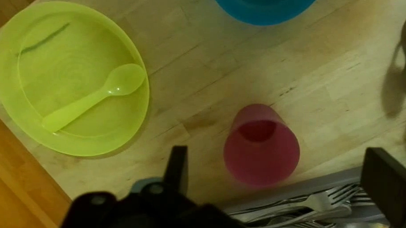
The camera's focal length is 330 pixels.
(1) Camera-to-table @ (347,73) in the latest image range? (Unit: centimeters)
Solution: The table @ (347,73) in the latest image sits about 37.2 centimetres away.
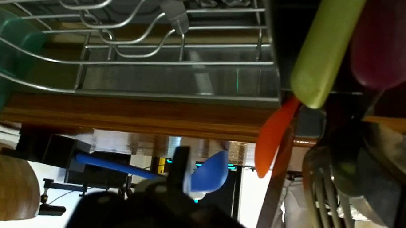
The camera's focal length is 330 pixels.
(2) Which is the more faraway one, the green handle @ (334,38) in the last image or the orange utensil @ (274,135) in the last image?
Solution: Probably the orange utensil.
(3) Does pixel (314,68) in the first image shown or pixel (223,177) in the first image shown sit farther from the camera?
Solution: The more distant is pixel (223,177) in the first image shown.
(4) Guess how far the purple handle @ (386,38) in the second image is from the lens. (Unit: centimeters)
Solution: About 10.5 centimetres.
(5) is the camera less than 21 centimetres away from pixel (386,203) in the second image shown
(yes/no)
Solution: Yes
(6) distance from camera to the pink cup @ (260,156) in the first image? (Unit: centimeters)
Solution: 37.2 centimetres or so.
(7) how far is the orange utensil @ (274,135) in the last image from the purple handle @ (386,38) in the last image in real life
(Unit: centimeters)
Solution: Straight line: 10.2 centimetres.
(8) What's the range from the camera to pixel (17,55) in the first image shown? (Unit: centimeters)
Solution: I'd estimate 40.1 centimetres.
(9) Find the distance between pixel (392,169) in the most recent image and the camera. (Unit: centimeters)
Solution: The depth is 13.0 centimetres.
